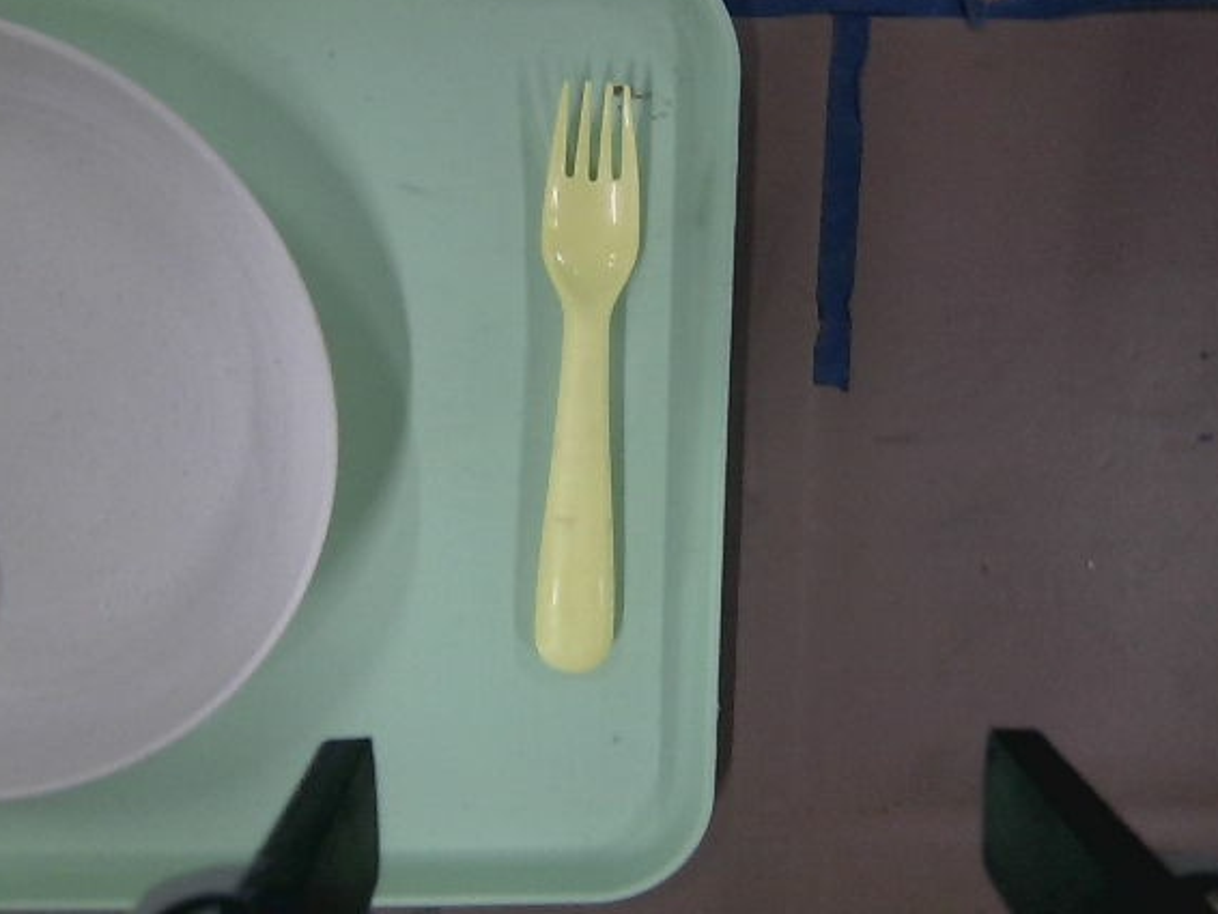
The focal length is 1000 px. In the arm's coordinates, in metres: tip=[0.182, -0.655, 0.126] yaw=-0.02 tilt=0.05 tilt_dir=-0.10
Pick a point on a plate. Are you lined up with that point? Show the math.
Plate: pixel (125, 343)
Where the gripper would land: (626, 560)
Error right in the picture ≈ -0.130 m
Error up in the picture ≈ 0.064 m
Picture right, in the arm's axes = (cos(yaw), sin(yaw)) = (cos(-0.02), sin(-0.02)) = (1.000, -0.020)
Picture up, in the arm's axes = (-sin(yaw), cos(yaw)) = (0.020, 1.000)
Move = error right × picture right + error up × picture up = -0.130 × (1.000, -0.020) + 0.064 × (0.020, 1.000) = (-0.129, 0.067) m
Goal = tip + move = (0.182, -0.655) + (-0.129, 0.067) = (0.053, -0.588) m
Distance to move = √((-0.129)² + 0.067²) = 0.145 m
Lined up (within 0.02 m)? 0.145 ≥ 0.02, so no
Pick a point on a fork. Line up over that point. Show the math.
Fork: pixel (588, 198)
Where the gripper would land: (626, 560)
Error right in the picture ≈ -0.009 m
Error up in the picture ≈ 0.099 m
Picture right, in the arm's axes = (cos(yaw), sin(yaw)) = (cos(-0.02), sin(-0.02)) = (1.000, -0.020)
Picture up, in the arm's axes = (-sin(yaw), cos(yaw)) = (0.020, 1.000)
Move = error right × picture right + error up × picture up = -0.009 × (1.000, -0.020) + 0.099 × (0.020, 1.000) = (-0.007, 0.099) m
Goal = tip + move = (0.182, -0.655) + (-0.007, 0.099) = (0.175, -0.556) m
Distance to move = √((-0.007)² + 0.099²) = 0.099 m
Already lined up (within 0.02 m)? 0.099 ≥ 0.02, so no
